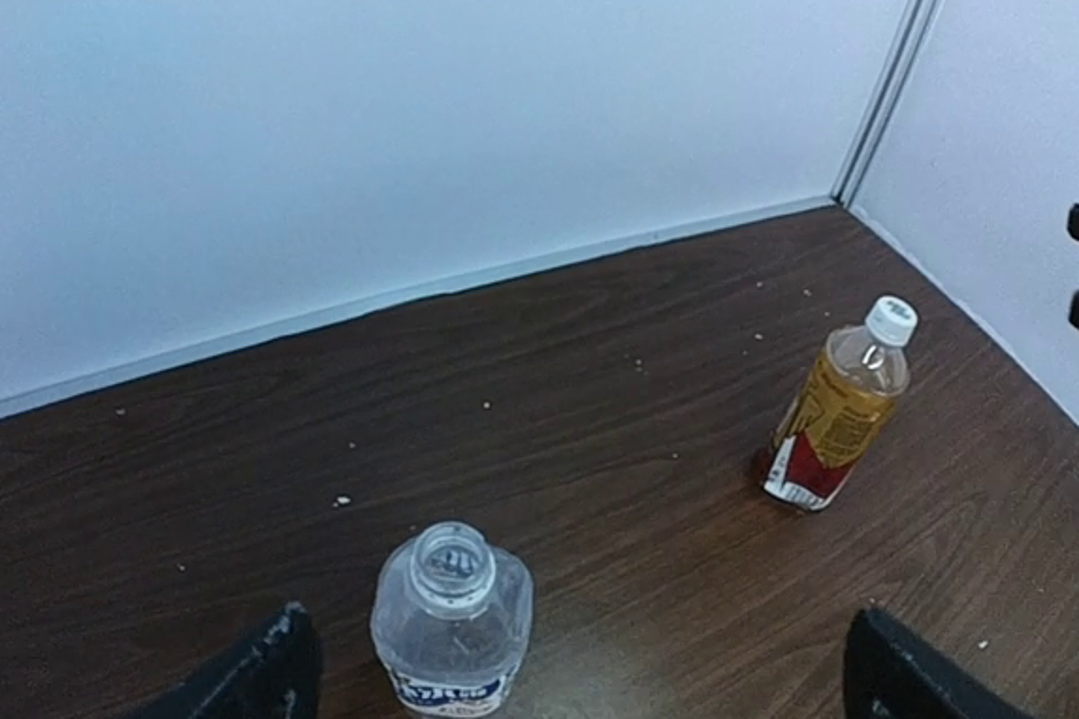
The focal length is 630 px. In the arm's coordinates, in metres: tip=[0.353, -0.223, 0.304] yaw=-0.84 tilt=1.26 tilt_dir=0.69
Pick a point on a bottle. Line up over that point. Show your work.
Bottle: pixel (452, 614)
Spot straight below the gripper: below the picture
Error right in the picture ≈ -0.028 m
Error up in the picture ≈ 0.052 m
Picture right, in the arm's axes = (cos(yaw), sin(yaw)) = (cos(-0.84), sin(-0.84)) = (0.667, -0.745)
Picture up, in the arm's axes = (-sin(yaw), cos(yaw)) = (0.745, 0.667)
Move = error right × picture right + error up × picture up = -0.028 × (0.667, -0.745) + 0.052 × (0.745, 0.667) = (0.020, 0.056) m
New position = tip + move = (0.353, -0.223) + (0.020, 0.056) = (0.373, -0.167) m
Distance to move = √(0.020² + 0.056²) = 0.059 m
Lined up already (within 0.02 m)? 0.059 ≥ 0.02, so no
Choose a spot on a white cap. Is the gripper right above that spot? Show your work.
White cap: pixel (891, 322)
Spot straight below the gripper: below the picture
Error right in the picture ≈ 0.213 m
Error up in the picture ≈ 0.240 m
Picture right, in the arm's axes = (cos(yaw), sin(yaw)) = (cos(-0.84), sin(-0.84)) = (0.667, -0.745)
Picture up, in the arm's axes = (-sin(yaw), cos(yaw)) = (0.745, 0.667)
Move = error right × picture right + error up × picture up = 0.213 × (0.667, -0.745) + 0.240 × (0.745, 0.667) = (0.321, 0.001) m
New position = tip + move = (0.353, -0.223) + (0.321, 0.001) = (0.674, -0.222) m
Distance to move = √(0.321² + 0.001²) = 0.321 m
Lined up (within 0.02 m)? 0.321 ≥ 0.02, so no
